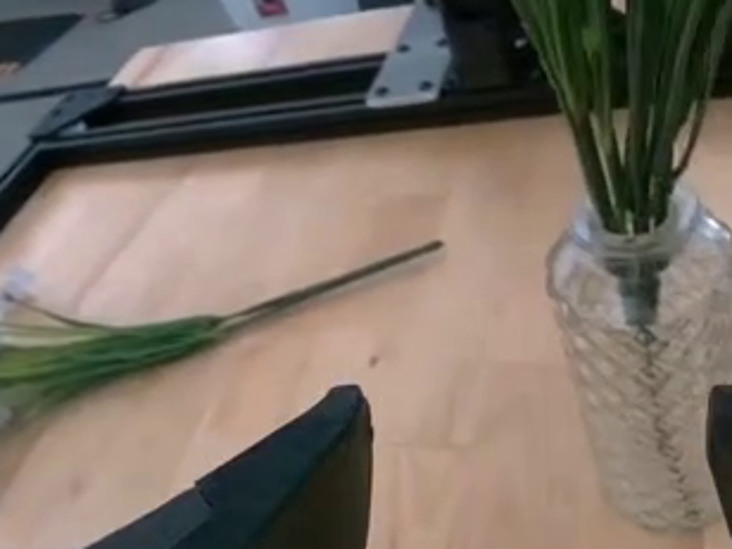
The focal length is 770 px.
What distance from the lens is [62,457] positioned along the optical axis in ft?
1.322

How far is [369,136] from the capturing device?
52.4 cm

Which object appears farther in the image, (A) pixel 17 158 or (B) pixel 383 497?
(A) pixel 17 158

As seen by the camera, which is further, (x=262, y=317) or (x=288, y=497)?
(x=262, y=317)

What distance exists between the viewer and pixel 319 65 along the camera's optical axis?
57.8 centimetres

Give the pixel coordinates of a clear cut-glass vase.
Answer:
(647, 374)

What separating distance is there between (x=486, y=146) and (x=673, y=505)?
0.896ft

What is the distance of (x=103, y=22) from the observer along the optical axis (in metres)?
3.471

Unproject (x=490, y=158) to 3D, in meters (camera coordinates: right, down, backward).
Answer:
(0.076, -0.070, -0.461)

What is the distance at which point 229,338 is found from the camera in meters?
0.426

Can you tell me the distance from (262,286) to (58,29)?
3.547m

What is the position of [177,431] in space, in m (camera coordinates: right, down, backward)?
(-0.091, 0.077, -0.388)

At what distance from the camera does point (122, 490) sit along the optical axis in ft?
1.222

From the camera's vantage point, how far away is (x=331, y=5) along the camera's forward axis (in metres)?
2.322

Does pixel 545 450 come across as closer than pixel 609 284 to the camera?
No

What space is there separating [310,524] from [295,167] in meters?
0.458

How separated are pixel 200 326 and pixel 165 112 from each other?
0.263 meters

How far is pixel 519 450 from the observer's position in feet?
1.017
